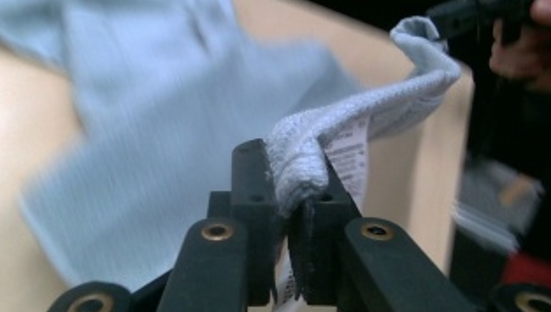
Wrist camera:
Relative to the camera, the towel at (306, 155) sits at a depth of 9.7 cm.
The spot at (53, 86) has a depth from the camera of 29.2 cm.
The distance between the lens and the spot at (7, 207) is 20.2 cm.
The camera sees the spot at (42, 209) at a depth of 18.1 cm.
The distance from the camera to the spot at (13, 246) is 18.8 cm.
